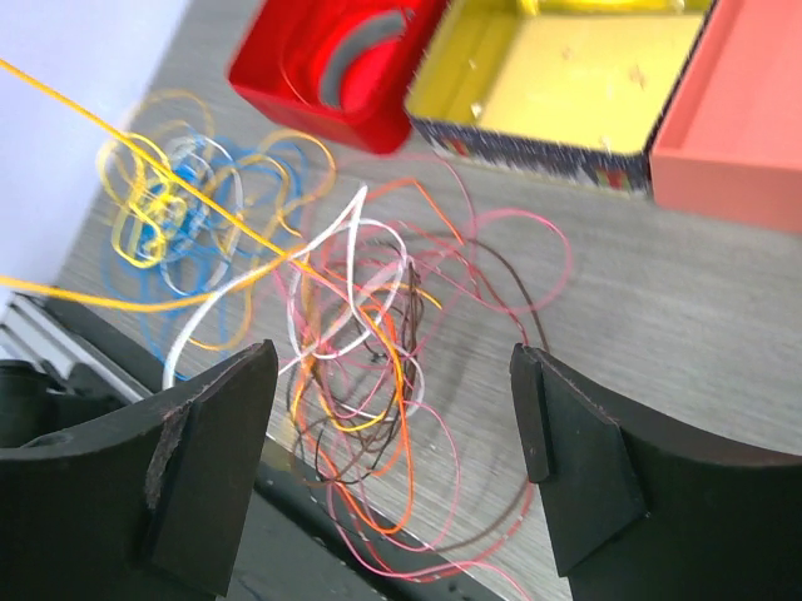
In this photo, the way the red tray at 277,68 must go, left or right, to reach the pink box at 728,144 is right.
toward the pink box at 728,144, the camera-relative depth direction for the red tray at 277,68: closer
